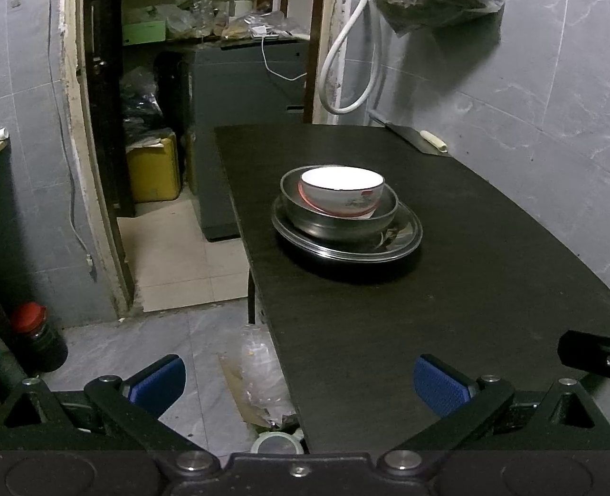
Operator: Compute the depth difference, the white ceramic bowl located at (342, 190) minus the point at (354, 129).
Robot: -445 millimetres
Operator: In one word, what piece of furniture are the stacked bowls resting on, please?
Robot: Table
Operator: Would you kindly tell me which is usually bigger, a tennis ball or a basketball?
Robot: A basketball is usually bigger than a tennis ball.
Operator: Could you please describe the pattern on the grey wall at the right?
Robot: The grey wall tiles have a marble-like pattern of pale veins.
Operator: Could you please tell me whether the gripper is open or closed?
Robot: The gripper is open, with its two jaws held wide apart.
